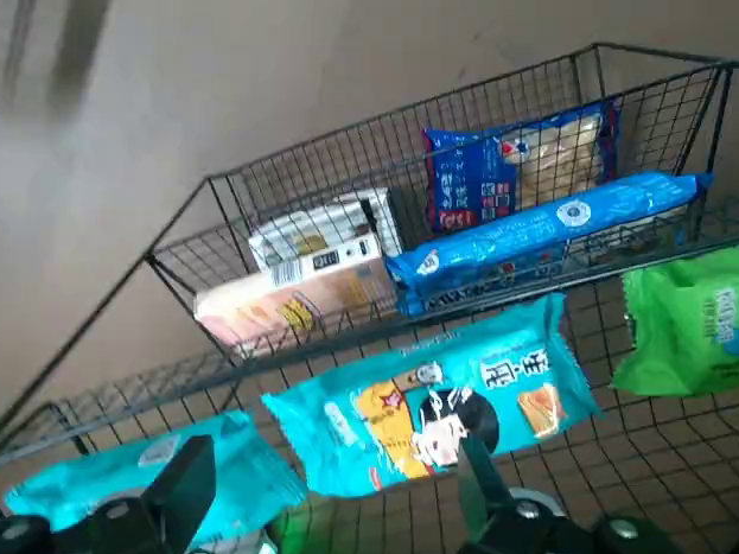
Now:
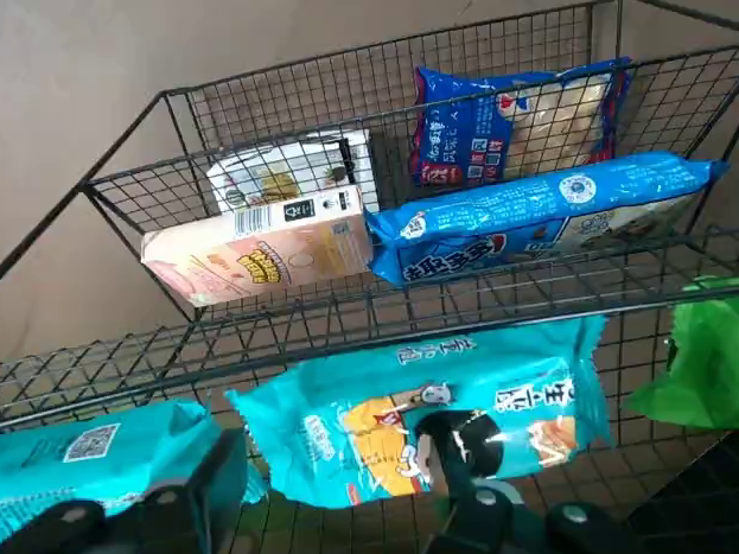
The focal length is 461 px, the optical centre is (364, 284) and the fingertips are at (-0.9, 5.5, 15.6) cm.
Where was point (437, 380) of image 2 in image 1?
[428, 360]
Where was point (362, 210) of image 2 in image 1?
[380, 254]
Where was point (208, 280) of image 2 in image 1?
[252, 330]
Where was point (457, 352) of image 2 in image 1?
[447, 342]
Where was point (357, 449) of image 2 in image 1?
[374, 434]
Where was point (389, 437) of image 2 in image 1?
[399, 422]
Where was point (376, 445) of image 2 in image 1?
[389, 430]
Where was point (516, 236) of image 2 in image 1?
[524, 262]
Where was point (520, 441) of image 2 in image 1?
[512, 415]
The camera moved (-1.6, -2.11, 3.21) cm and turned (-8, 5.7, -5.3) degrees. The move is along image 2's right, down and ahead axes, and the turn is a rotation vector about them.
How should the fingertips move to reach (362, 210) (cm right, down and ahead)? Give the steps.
In image 1: (380, 254)
Lens distortion: small
Without the rotation = (380, 254) rotated by (8, -5.7, 5.3) degrees = (340, 188)
Parallax in x = 340 - 362 = -22 px
Pixels from centre = 340 - 364 = -24 px
Depth = (focal length · move right - pixels from centre · move ahead) / parallax = (461 · (-1.6) - (-24) · 3.21) / (-22) = (-737.6 - (-77.04)) / (-22) = -660.56 / (-22) = 30.0 cm
Right of the camera = (x - centre x) · depth / focal length = (362 - 364) · 30.0 / 461 = -0.1 cm
Down from the camera = (y - centre y) · depth / focal length = (210 - 284) · 30.0 / 461 = -4.8 cm
Offset = (right, down, depth) - fingertips = (-0.1, -4.8, 30.0) - (-0.9, 5.5, 15.6) = (0.8, -10.3, 14.4) cm
Between the fingers? no
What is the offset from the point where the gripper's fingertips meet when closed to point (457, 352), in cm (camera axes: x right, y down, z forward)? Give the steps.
In image 1: (447, 342)
Lens distortion: small
Without the rotation = (447, 342) rotated by (8, -5.7, 5.3) degrees = (397, 282)
Parallax in y = 282 - 352 = -70 px
Pixels from centre = 282 - 284 = -2 px
Depth = (focal length · move down - pixels from centre · move ahead) / parallax = (461 · (-2.11) - (-2) · 3.21) / (-70) = (-972.71 - (-6.42)) / (-70) = -966.29 / (-70) = 13.8 cm
Right of the camera = (x - centre x) · depth / focal length = (457 - 364) · 13.8 / 461 = 2.8 cm
Down from the camera = (y - centre y) · depth / focal length = (352 - 284) · 13.8 / 461 = 2.0 cm
Offset = (right, down, depth) - fingertips = (2.8, 2.0, 13.8) - (-0.9, 5.5, 15.6) = (3.7, -3.5, -1.8) cm
Between the fingers? no
